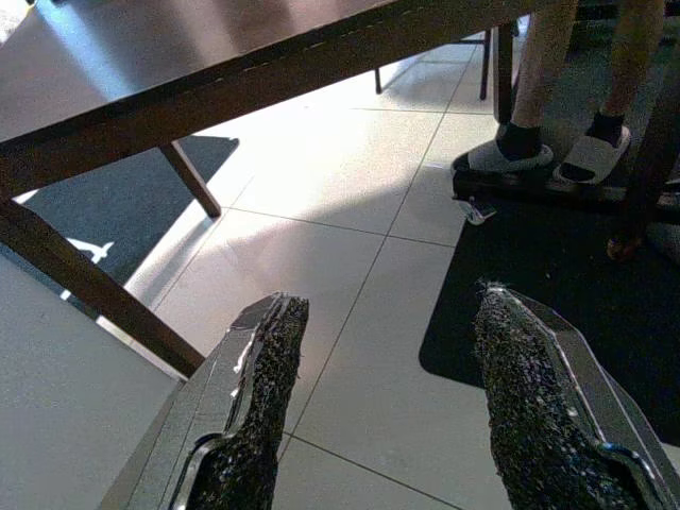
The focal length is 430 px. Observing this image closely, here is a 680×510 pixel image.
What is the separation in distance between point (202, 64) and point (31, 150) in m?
0.225

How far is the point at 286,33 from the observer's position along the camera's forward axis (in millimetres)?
437

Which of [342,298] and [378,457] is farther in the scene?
[342,298]

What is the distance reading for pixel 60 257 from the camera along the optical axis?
0.616 meters

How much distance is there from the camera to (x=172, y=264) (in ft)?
3.977

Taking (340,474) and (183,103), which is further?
(340,474)

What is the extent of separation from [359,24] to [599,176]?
820 millimetres

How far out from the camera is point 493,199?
38.85 inches

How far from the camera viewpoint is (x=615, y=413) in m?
0.067

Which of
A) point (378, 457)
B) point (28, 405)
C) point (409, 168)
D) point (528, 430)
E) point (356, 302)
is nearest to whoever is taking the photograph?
point (528, 430)

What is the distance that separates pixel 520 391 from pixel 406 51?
1.499 feet

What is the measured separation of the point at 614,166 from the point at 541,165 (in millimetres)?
162

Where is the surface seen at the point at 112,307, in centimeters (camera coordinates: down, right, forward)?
(8.5, -39.2, 70.3)

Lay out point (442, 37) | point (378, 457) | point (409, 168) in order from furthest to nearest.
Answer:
point (409, 168), point (378, 457), point (442, 37)

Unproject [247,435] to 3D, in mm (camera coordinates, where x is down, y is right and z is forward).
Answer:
(29, -16, 68)

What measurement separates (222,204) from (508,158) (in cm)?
83.0

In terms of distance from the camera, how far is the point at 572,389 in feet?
0.230

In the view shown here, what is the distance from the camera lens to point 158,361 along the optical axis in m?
1.026

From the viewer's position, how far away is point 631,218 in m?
0.823

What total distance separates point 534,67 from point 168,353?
0.980m

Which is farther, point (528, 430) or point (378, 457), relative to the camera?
point (378, 457)

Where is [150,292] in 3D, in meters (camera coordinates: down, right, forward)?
(0.100, -0.545, 1.169)

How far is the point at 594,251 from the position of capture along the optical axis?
929 millimetres
